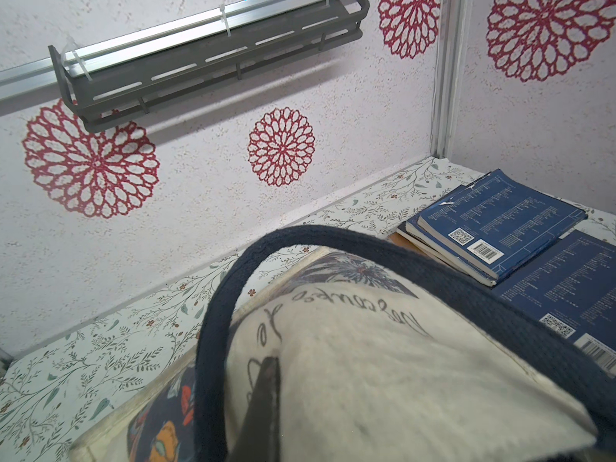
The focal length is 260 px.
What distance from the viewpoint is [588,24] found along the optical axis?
0.48 meters

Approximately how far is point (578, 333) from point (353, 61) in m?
0.56

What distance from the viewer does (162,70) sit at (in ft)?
1.23

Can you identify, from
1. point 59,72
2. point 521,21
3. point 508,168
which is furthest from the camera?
point 508,168

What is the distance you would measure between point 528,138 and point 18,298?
3.704 ft

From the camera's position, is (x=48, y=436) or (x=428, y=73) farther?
(x=428, y=73)

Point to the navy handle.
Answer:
(214, 320)

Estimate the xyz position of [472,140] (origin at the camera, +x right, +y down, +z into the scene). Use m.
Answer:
(0.437, -0.229, 0.734)

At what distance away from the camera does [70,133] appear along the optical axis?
40.3cm

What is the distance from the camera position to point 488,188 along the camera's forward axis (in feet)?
1.54

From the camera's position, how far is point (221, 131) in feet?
1.68

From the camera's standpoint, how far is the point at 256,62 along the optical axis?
1.333 feet

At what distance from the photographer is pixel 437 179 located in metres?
0.67

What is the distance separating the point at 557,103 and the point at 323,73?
464 millimetres

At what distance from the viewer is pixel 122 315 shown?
51.8 cm

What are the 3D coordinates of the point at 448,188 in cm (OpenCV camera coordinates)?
(32.5, -9.4, 63.7)

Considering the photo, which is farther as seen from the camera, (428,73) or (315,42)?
(428,73)

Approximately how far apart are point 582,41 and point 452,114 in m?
0.26
